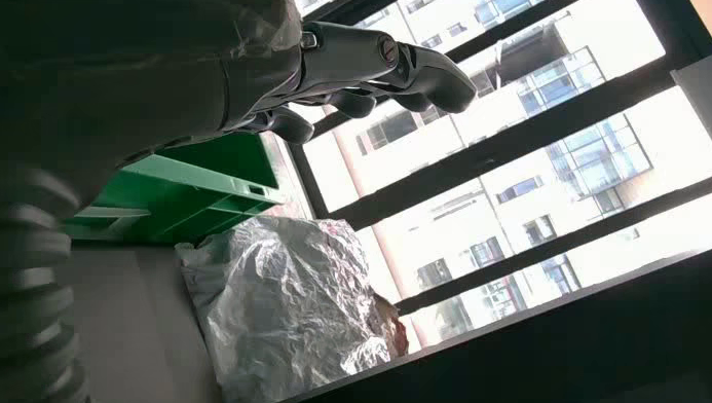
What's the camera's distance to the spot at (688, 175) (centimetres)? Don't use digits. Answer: One hundred ninety-one centimetres
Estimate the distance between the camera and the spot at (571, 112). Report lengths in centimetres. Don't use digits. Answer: Two hundred eleven centimetres
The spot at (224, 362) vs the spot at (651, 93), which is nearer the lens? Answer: The spot at (224, 362)
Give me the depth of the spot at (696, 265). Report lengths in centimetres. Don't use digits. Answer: Twenty-one centimetres
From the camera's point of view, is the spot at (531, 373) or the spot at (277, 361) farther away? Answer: The spot at (277, 361)
